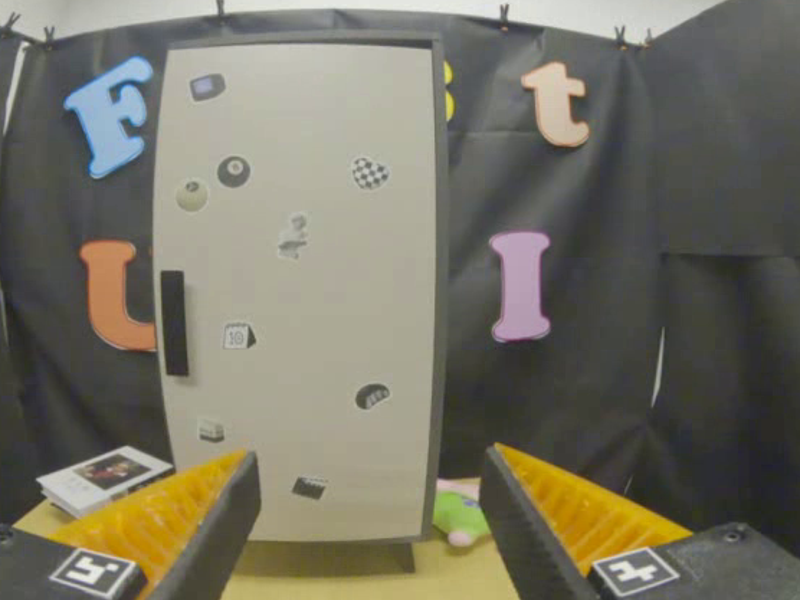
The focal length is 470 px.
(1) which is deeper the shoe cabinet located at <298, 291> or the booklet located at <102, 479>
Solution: The booklet.
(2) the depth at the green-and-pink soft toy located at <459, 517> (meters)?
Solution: Around 0.746 meters.
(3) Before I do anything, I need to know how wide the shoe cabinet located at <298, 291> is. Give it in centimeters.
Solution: Around 39.4 centimeters.
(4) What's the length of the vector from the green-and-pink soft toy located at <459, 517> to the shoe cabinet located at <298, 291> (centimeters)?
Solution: Around 55.3 centimeters.
